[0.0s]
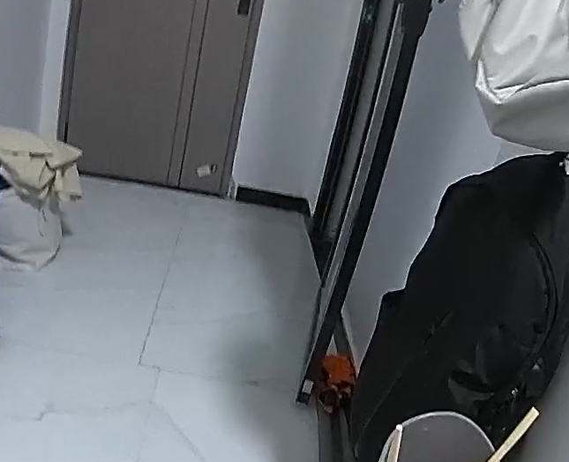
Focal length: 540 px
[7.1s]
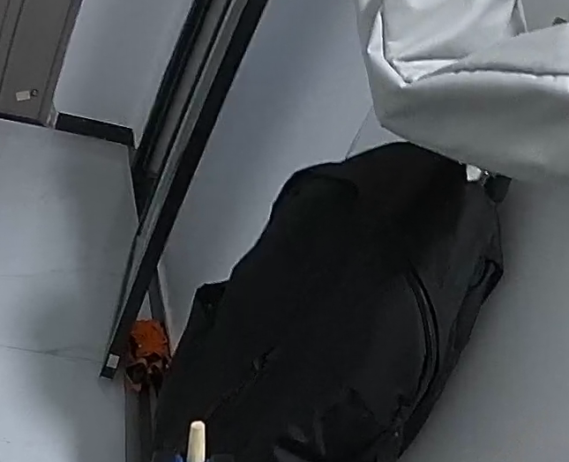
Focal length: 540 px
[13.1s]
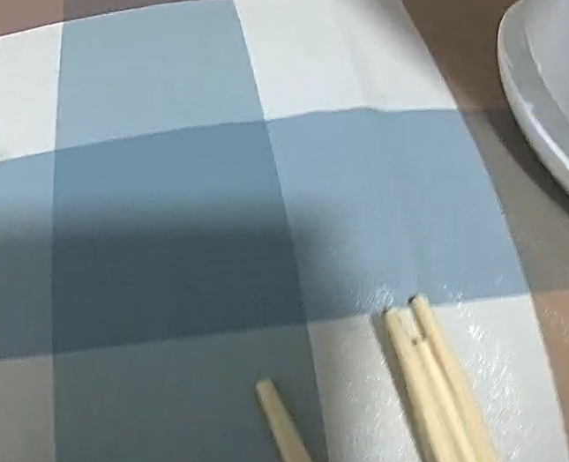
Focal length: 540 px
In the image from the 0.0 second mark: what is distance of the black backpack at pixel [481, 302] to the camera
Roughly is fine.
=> About 0.6 meters
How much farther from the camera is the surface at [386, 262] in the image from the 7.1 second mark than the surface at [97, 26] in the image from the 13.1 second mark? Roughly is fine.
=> 0.2 meters
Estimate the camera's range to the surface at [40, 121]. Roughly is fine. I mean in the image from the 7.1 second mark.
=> About 2.2 meters
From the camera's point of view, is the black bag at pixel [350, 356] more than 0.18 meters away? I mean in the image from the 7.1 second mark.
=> Yes
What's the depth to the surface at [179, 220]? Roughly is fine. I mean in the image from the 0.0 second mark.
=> About 2.3 meters
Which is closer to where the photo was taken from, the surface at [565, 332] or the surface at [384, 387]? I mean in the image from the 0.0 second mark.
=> The surface at [565, 332]
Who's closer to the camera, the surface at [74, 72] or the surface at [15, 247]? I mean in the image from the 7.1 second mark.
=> The surface at [15, 247]
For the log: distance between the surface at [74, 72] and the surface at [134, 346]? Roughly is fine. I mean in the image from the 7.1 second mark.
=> About 1.5 meters
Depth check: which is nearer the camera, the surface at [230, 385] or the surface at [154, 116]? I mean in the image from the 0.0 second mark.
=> The surface at [230, 385]
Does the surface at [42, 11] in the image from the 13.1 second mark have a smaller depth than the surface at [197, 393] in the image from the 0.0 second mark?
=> Yes
